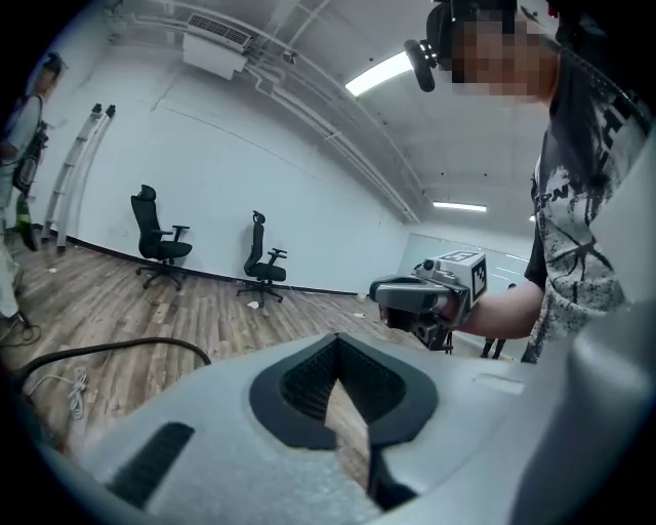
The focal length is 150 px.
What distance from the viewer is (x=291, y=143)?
85.66 inches

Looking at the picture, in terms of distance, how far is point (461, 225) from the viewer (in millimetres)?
3627

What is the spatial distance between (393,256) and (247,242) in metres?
4.201

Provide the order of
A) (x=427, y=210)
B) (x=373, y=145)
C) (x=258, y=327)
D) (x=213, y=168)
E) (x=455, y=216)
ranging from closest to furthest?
(x=258, y=327) < (x=213, y=168) < (x=373, y=145) < (x=455, y=216) < (x=427, y=210)

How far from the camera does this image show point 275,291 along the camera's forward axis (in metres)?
2.541

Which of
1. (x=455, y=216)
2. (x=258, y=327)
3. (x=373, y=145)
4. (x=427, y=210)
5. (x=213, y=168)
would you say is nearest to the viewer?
(x=258, y=327)

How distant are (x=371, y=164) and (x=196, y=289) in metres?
3.383

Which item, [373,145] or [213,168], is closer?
[213,168]

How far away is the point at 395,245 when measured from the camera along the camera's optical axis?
187.71 inches

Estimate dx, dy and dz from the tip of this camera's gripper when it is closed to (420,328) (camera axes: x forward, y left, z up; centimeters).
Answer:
(9.4, -12.4, -4.9)

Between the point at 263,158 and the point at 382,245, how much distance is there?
3614mm

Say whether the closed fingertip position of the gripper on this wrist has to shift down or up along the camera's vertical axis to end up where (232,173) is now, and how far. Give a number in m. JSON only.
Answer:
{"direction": "up", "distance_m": 1.275}

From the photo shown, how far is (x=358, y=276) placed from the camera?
13.161 feet

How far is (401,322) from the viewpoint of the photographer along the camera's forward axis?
0.216 meters

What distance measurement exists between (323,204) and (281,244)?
1096 mm

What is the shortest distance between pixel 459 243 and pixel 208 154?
18.694ft

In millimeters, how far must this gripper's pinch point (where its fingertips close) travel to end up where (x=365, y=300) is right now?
4131

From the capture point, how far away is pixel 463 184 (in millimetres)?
2813

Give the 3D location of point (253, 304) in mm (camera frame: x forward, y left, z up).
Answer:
(1838, 1013, -564)

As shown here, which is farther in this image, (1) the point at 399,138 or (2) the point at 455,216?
(2) the point at 455,216

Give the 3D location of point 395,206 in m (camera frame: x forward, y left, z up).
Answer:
(4.321, -1.863, 1.602)

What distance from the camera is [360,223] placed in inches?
141.18

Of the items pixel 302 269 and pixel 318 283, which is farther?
pixel 318 283

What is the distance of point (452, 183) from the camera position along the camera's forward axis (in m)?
3.019

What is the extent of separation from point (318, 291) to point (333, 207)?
179.0 cm

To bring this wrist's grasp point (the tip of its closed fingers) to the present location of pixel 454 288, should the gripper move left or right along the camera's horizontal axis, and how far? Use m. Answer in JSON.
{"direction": "right", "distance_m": 0.164}

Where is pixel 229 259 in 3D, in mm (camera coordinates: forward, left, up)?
(2093, 1557, 5)
